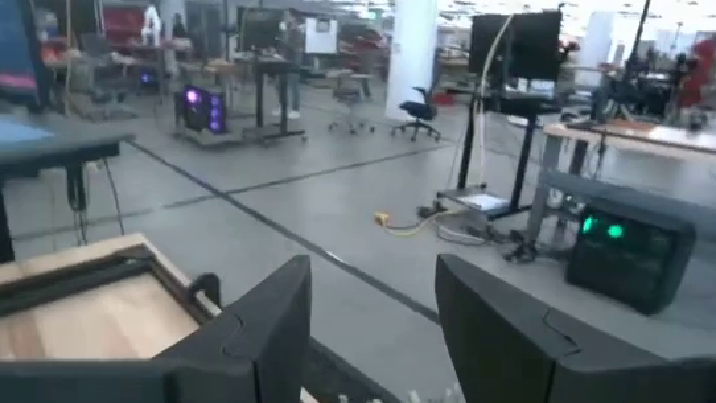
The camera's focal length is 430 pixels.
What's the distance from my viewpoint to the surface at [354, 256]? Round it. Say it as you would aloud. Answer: nine feet
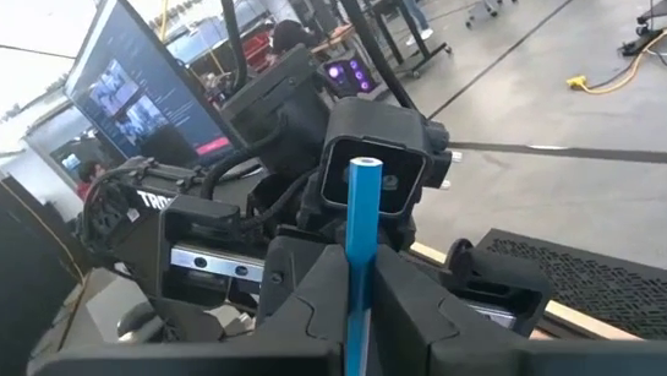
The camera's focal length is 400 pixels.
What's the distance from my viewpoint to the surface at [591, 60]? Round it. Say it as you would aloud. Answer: nine feet
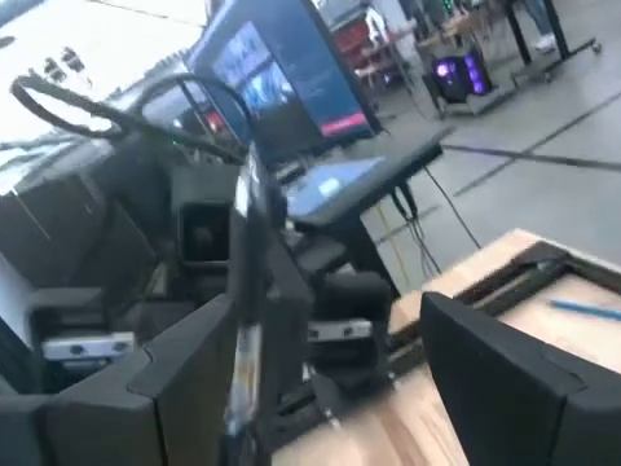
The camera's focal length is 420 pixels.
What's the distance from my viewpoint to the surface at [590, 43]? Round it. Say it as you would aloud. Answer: fourteen feet
